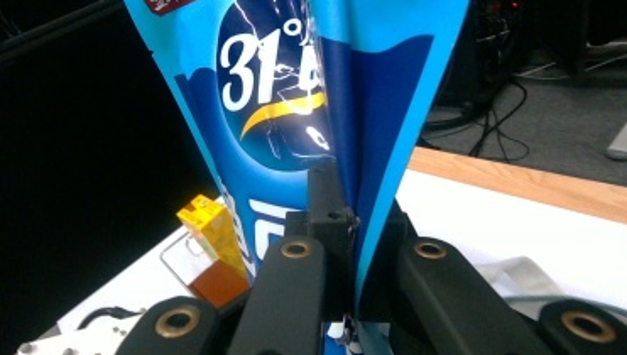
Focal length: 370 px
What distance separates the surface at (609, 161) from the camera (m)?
Its depth is about 1.258 meters.
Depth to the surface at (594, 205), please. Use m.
That's 0.426 meters.
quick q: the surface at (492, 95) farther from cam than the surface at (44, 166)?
Yes
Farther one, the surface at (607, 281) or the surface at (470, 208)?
It's the surface at (470, 208).
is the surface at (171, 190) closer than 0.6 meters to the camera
No
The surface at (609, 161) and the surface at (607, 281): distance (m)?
My estimate is 1.189 meters.
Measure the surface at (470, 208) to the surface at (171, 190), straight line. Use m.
Best guess: 1.098 meters.
